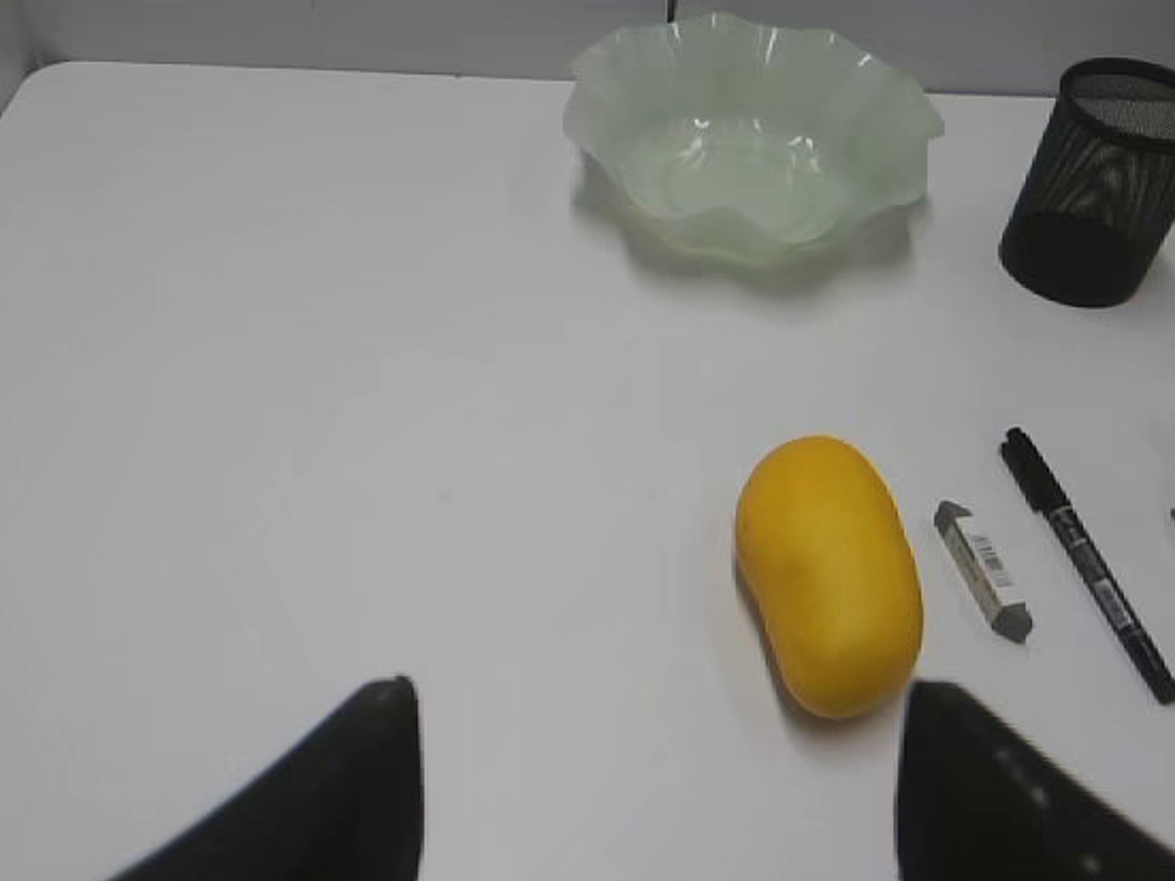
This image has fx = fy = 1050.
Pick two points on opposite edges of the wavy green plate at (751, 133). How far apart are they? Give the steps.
Physical span ≈ 19.5 cm
Edges: (563, 116), (926, 172)
Apparent span = √((926 - 563)² + (172 - 116)²) = 367 px
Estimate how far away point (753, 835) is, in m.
0.359
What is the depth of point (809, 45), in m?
0.637
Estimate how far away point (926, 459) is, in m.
0.482
